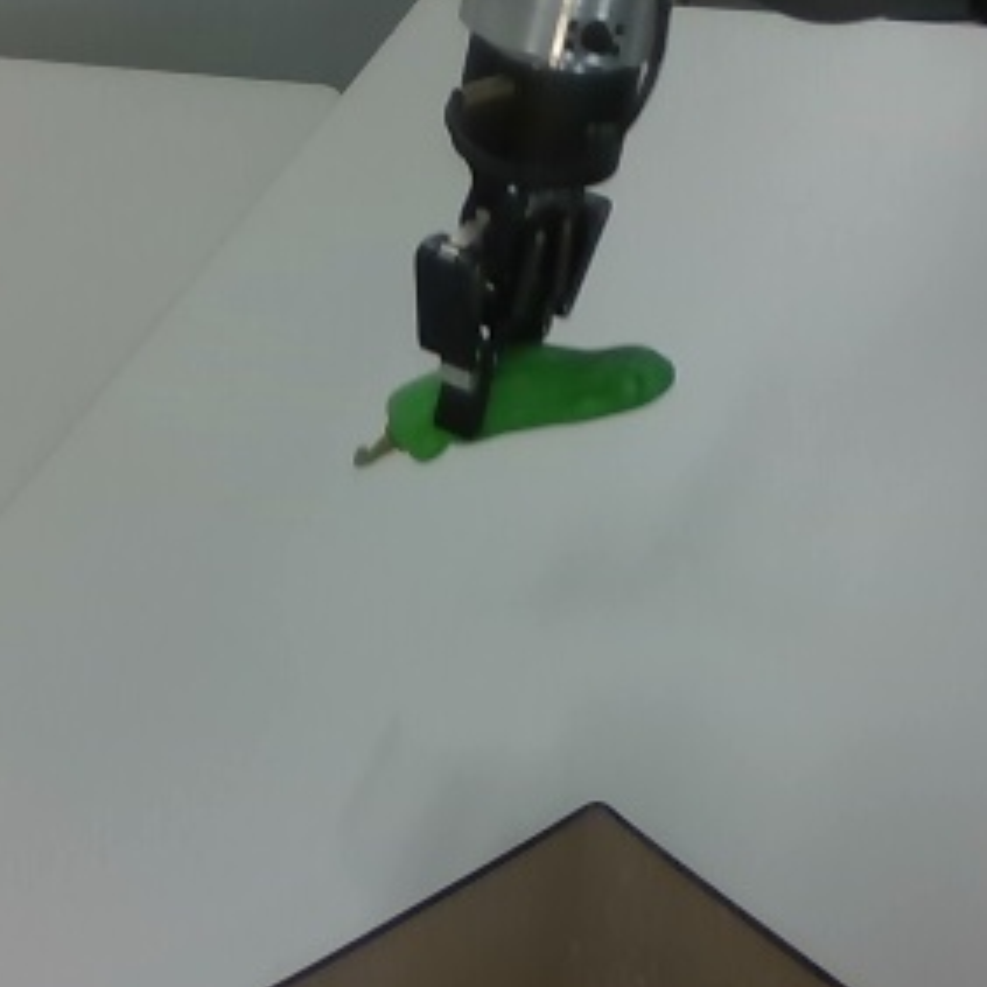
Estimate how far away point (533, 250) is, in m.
0.932
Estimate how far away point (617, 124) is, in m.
0.908
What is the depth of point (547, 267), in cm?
96.7
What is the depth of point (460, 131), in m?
0.920
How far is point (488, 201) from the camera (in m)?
0.915
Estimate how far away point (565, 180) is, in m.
0.906
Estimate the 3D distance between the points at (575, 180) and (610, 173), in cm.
2.2
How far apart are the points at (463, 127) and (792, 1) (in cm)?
17.5
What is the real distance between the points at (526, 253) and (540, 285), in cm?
4.4
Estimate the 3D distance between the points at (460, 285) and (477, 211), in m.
0.038
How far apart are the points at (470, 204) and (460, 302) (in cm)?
4.4
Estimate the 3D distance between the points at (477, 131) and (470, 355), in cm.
9.7
